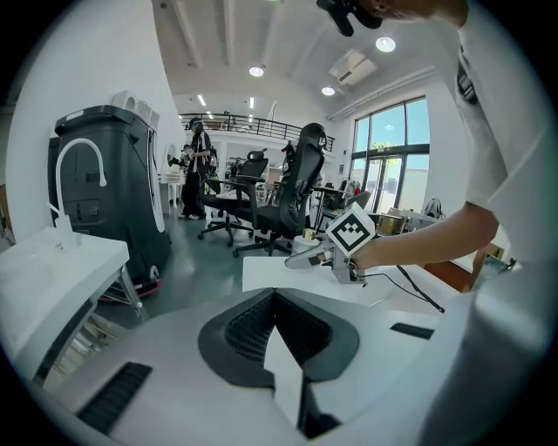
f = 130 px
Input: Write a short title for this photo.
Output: Gripper's view of a busy workshop
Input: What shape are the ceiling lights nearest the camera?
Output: Round
Input: Quick check: how far is the person at pixel <196, 166> from the spot at <382, 245>?
Output: Approximately 7.2 feet.
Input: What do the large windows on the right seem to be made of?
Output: They seem to be glass panes set in dark frames.
Input: Along the viewing direction, how far away is the spot at <179, 209>?
Output: Approximately 7.9 feet.
